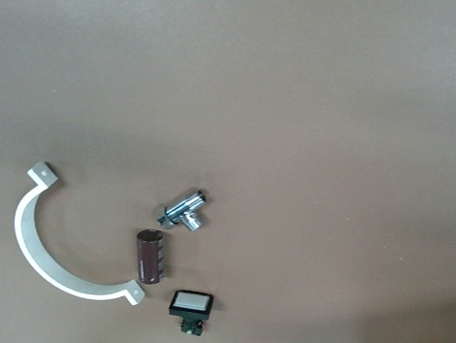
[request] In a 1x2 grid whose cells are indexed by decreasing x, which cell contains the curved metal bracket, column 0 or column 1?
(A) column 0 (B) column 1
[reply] (B) column 1
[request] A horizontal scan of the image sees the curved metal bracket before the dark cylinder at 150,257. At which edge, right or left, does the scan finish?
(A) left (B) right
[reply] (B) right
